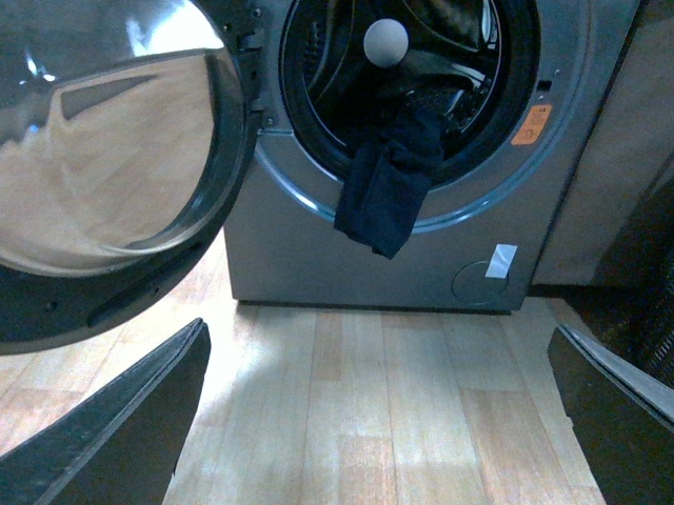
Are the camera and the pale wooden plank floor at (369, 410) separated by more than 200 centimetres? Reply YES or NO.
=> NO.
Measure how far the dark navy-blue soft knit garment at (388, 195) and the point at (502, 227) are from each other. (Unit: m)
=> ~0.251 metres.
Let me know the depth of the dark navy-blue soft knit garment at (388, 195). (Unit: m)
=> ~0.727 metres.
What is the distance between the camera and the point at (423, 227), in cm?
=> ~82.1 centimetres.
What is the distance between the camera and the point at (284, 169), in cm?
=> ~74.2 centimetres.
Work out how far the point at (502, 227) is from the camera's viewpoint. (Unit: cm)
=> ~80.9 centimetres.
